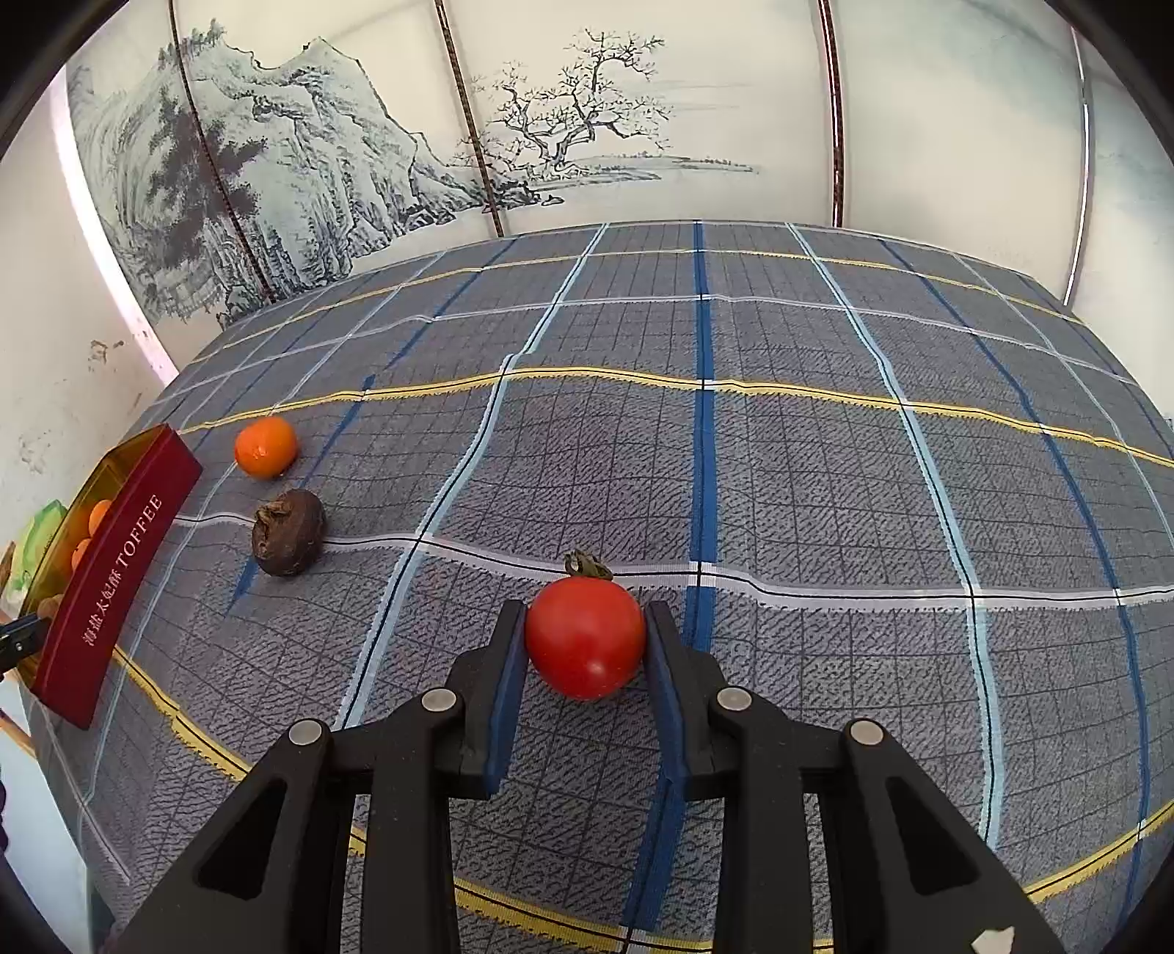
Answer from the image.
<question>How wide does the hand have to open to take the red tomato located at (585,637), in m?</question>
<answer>I'd put it at 0.032 metres.</answer>
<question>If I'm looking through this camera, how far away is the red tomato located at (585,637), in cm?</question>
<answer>The camera is 10.3 centimetres from the red tomato located at (585,637).</answer>
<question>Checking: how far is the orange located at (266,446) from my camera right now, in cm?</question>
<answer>21.1 centimetres or so.</answer>
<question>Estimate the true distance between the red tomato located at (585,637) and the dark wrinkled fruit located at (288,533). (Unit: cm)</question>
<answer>Roughly 14.3 centimetres.</answer>
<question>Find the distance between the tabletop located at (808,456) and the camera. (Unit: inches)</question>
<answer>6.7 inches from the camera.</answer>
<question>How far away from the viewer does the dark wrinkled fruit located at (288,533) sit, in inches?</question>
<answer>I'd estimate 6.5 inches.</answer>
